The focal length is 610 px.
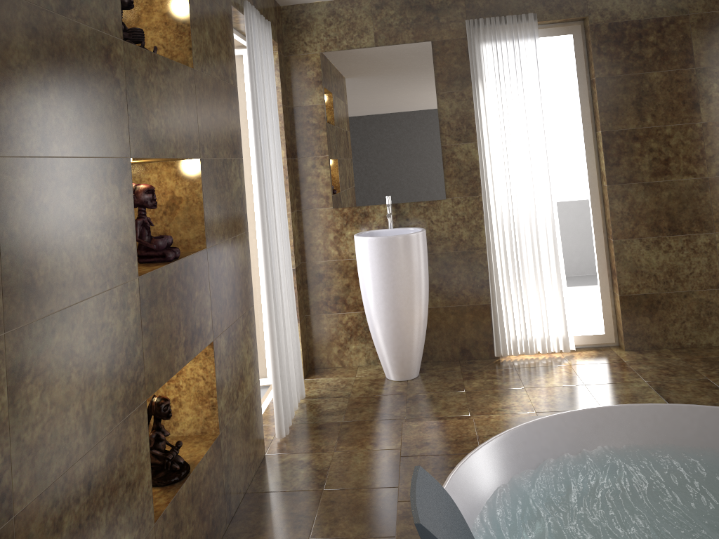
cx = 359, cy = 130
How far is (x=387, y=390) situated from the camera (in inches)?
142

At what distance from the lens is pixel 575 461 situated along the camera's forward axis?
2.45 metres

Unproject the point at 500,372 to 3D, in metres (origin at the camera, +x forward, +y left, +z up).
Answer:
(3.73, -0.87, -1.49)

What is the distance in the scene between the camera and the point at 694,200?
3.92 meters

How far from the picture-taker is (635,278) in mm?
3932

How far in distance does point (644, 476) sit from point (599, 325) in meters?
2.46

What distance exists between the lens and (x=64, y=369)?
1406mm

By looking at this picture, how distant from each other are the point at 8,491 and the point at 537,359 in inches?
132

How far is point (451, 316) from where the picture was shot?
4.03 m

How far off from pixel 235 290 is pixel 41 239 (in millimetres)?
1418

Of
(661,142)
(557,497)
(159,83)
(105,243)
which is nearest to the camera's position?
(105,243)

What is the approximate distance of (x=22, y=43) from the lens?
136 cm

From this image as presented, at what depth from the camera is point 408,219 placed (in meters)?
4.09

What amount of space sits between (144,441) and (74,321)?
1.74 feet

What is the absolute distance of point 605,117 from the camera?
400 centimetres

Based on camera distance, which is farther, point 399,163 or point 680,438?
point 399,163

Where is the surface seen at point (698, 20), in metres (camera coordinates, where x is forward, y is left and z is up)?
(3.97, -2.22, 0.72)

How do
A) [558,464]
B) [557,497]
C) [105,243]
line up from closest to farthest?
[105,243] < [557,497] < [558,464]

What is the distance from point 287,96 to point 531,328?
2.24 metres

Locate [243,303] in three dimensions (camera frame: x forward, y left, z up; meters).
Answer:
(2.78, 0.53, -0.80)

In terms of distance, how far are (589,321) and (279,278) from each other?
2.75m

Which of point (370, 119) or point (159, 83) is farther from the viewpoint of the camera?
point (370, 119)
